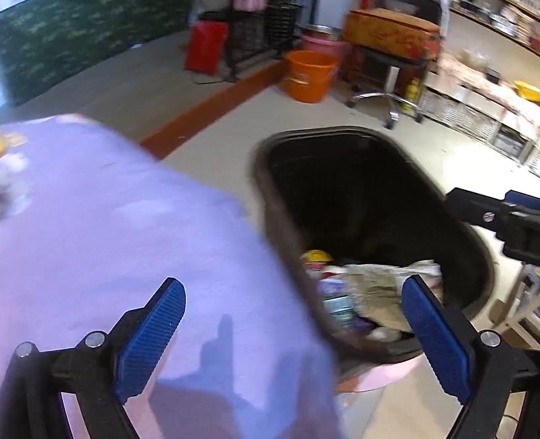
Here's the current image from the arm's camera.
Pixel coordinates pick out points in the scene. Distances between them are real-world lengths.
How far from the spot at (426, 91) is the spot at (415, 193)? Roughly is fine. 1.6 m
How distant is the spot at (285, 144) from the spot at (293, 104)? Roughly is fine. 1.4 m
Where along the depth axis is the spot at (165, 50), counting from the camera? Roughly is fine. 1.9 m
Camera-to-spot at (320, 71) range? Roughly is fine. 1.5 m
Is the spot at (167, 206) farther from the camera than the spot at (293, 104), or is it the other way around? the spot at (293, 104)
